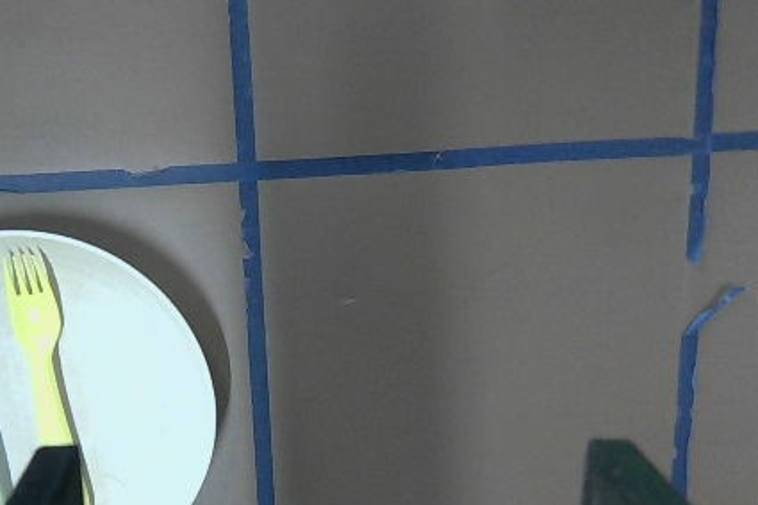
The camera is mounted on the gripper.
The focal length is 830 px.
gripper needs to avoid the fork near x=49, y=373 — move left or right?
Answer: right
To back off from the plate near x=141, y=398, should the gripper slide right or left?
Answer: right
